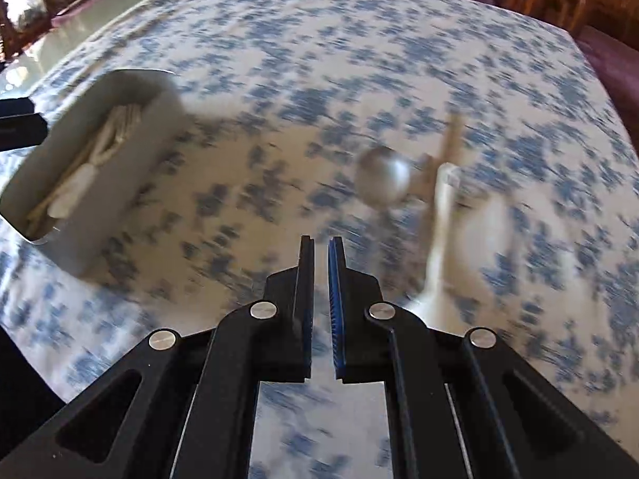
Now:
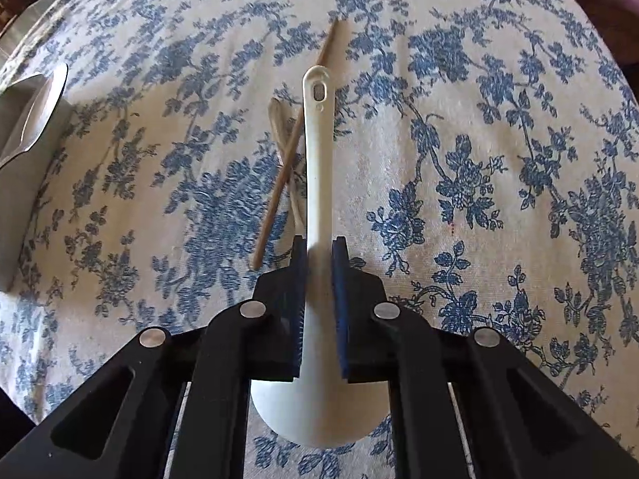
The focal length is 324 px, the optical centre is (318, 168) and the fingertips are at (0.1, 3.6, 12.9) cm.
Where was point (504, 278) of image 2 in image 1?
[561, 323]
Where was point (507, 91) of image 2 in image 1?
[571, 194]
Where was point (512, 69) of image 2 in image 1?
[575, 177]
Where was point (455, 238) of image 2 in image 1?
[533, 292]
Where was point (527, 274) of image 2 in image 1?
[574, 322]
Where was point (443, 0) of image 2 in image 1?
[529, 111]
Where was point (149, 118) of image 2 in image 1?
[289, 153]
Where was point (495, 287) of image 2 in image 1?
[555, 328]
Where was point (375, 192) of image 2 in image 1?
[486, 254]
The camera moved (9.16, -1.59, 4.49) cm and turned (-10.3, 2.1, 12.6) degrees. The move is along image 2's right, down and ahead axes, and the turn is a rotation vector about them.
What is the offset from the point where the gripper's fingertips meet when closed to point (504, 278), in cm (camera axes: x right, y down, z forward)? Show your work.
Match in image 1: (561, 323)
Lens distortion: too large to triangulate
Estimated depth: about 14.0 cm
Right of the camera: about 9.6 cm
Down from the camera: about 5.7 cm
From the fingertips = (right, down, depth) - fingertips = (9.6, 5.7, 14.0) - (0.1, 3.6, 12.9) = (9.5, 2.1, 1.1) cm
Between the fingers? no
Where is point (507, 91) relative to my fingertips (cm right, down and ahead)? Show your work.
Match in image 1: (571, 194)
Lens distortion: too large to triangulate
Estimated depth: about 19.7 cm
Right of the camera: about 13.4 cm
Down from the camera: about -5.4 cm
From the fingertips = (right, down, depth) - fingertips = (13.4, -5.4, 19.7) - (0.1, 3.6, 12.9) = (13.3, -9.0, 6.8) cm
Between the fingers? no
